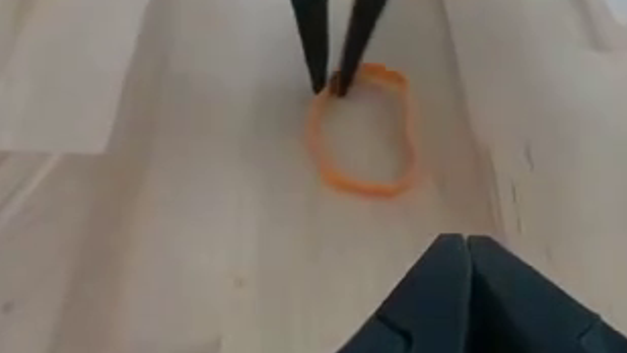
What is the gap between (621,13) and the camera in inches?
12.98

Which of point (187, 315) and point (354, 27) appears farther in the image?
point (354, 27)

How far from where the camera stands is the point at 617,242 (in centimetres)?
23.0

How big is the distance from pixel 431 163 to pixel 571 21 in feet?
0.44

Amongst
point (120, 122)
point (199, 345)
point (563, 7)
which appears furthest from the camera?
point (563, 7)

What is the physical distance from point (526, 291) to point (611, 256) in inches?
6.56

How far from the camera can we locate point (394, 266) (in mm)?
220

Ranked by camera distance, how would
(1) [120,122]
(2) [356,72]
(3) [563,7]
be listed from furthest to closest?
(3) [563,7] → (2) [356,72] → (1) [120,122]

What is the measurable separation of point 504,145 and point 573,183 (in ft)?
0.10

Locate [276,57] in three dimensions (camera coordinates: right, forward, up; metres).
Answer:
(-0.015, 0.287, 0.051)

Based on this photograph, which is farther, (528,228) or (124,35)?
(124,35)

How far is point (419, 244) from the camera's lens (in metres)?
0.23

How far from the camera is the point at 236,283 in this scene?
0.21m

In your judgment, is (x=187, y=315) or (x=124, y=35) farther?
(x=124, y=35)

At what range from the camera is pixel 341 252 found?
0.22m

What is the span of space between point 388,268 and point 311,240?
0.091 ft

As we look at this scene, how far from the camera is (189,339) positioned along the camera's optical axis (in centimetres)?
20.1

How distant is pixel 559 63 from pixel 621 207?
87 mm

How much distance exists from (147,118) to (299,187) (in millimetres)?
65

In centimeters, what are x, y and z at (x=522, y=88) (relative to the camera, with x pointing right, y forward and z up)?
(9.4, 28.4, 3.9)

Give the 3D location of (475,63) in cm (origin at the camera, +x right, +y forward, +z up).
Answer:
(7.5, 29.4, 5.2)

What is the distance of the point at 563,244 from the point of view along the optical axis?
0.23m

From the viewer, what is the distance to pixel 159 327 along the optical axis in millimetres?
203
